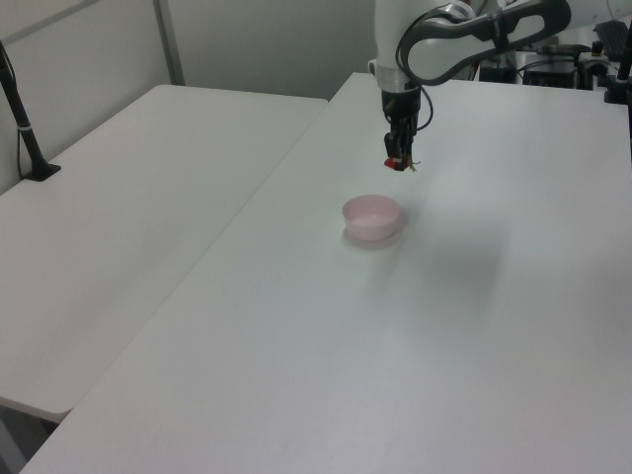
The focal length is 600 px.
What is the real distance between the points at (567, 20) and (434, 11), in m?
0.226
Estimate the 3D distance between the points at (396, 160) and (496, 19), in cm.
37.6
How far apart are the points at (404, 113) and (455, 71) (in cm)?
18.9
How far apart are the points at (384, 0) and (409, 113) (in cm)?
21.5
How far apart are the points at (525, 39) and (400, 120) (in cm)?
30.4
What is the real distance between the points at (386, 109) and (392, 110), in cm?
1.4
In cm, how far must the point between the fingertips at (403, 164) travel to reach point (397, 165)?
3.8
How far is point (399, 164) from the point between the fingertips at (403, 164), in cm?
4.0
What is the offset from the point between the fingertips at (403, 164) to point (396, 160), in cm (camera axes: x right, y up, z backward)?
-2.0, 0.3, 3.9
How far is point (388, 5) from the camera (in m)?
1.020
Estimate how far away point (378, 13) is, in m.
1.042
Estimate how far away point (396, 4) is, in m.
1.014
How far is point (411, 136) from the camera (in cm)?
123.0
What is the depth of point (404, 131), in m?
1.182
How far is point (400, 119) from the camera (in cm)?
115.2
